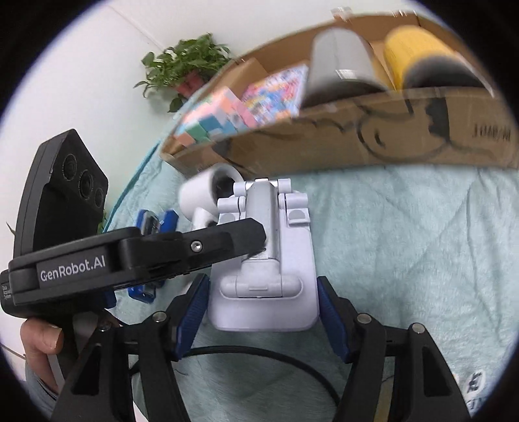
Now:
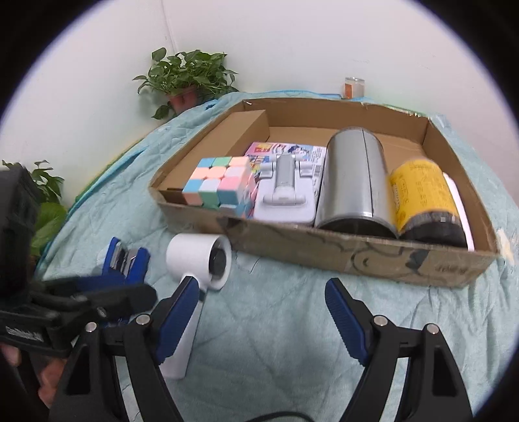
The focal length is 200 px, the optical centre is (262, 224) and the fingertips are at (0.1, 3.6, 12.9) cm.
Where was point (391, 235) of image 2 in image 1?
[383, 91]
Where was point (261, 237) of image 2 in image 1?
[258, 149]
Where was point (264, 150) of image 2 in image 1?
[259, 86]
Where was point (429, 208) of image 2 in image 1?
[416, 53]
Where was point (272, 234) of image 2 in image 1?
[265, 140]
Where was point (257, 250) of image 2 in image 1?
[265, 169]
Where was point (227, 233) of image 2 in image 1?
[230, 161]
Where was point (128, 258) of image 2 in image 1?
[158, 224]
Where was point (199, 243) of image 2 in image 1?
[203, 176]
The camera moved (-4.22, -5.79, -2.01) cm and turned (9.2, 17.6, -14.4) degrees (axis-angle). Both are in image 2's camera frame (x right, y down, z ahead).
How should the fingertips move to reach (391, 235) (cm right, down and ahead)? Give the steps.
In image 1: (383, 91)
Lens distortion: too large to triangulate
Estimated depth ≈ 13.9 cm
Right of the camera ≈ 10.6 cm
Down from the camera ≈ 0.9 cm
From the fingertips = (right, down, depth) - fingertips = (10.6, 0.9, 13.9) - (0.1, 3.6, 12.9) = (10.5, -2.7, 1.0) cm
Would the fingertips close on that exact spot? no
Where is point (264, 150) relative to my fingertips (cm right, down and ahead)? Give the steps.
In image 1: (259, 86)
Lens distortion: too large to triangulate
Estimated depth ≈ 31.0 cm
Right of the camera ≈ 0.3 cm
Down from the camera ≈ -12.1 cm
From the fingertips = (right, down, depth) - fingertips = (0.3, -12.1, 31.0) - (0.1, 3.6, 12.9) = (0.2, -15.7, 18.1) cm
Would the fingertips close on that exact spot? no
